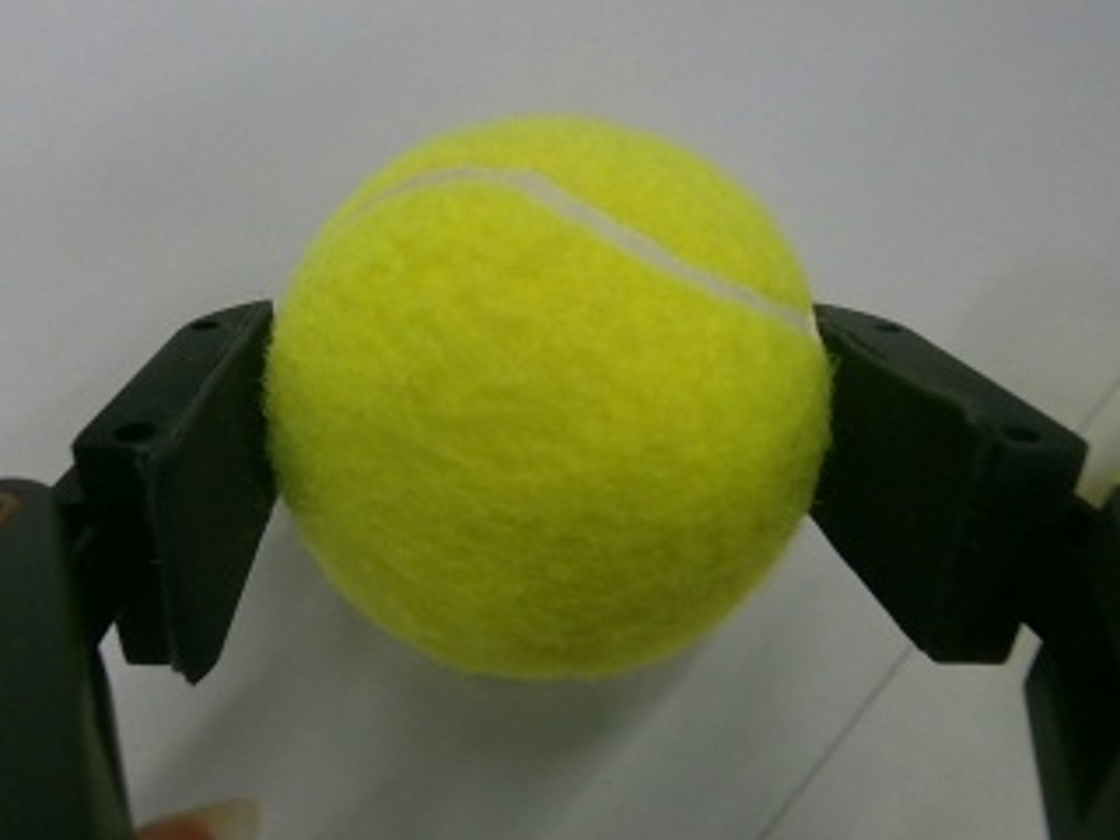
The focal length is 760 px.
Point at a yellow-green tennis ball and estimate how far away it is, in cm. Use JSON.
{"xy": [544, 397], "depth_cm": 7.5}
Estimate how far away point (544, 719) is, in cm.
11.4
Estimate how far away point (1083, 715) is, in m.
0.07
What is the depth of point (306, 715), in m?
0.11
